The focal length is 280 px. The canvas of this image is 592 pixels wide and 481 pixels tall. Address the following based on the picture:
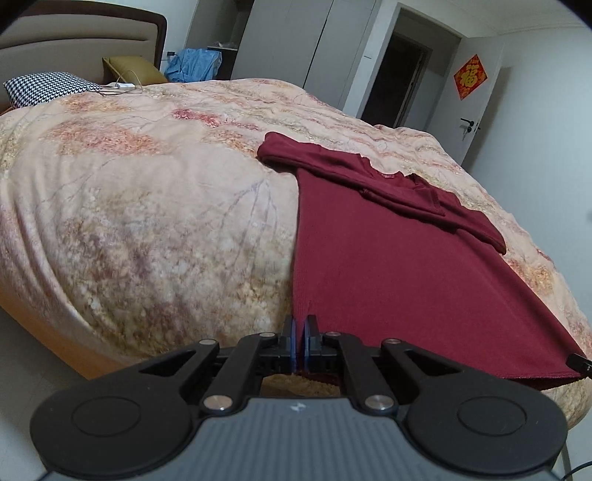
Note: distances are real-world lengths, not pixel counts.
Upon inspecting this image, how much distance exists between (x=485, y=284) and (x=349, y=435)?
1.154ft

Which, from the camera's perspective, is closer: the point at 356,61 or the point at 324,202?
the point at 324,202

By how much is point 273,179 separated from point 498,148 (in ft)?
8.799

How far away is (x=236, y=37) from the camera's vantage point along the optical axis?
271.8 cm

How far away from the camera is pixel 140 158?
12.12 inches

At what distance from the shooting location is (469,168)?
241.5cm

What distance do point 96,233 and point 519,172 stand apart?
262.1cm

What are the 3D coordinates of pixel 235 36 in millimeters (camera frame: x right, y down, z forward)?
(-834, -2909, 2707)

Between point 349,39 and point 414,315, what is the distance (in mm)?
3156

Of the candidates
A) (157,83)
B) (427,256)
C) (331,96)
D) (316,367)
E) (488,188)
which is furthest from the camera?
(331,96)

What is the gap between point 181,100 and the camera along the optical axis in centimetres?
70.3

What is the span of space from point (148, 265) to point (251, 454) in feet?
0.725

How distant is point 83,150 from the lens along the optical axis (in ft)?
0.927

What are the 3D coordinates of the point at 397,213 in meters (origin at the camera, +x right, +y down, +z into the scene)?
(0.156, -0.066, 0.408)

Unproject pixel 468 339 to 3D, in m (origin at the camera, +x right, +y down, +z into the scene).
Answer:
(0.160, 0.079, 0.213)

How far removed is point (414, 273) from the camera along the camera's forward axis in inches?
11.09

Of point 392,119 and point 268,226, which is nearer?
point 268,226

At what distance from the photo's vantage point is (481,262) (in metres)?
0.361

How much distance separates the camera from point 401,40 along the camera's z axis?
3.119 metres

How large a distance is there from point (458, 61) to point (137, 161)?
3333 millimetres

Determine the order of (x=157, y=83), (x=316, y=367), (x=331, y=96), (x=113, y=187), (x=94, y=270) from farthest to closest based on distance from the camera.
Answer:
(x=331, y=96) > (x=157, y=83) > (x=113, y=187) > (x=94, y=270) > (x=316, y=367)

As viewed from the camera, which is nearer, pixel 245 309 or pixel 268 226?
pixel 245 309

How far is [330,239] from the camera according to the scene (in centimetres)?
28.2
